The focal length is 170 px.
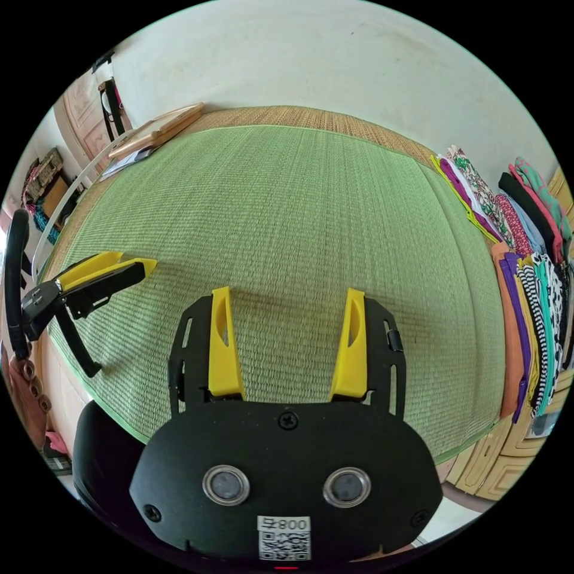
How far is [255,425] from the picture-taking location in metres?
0.044
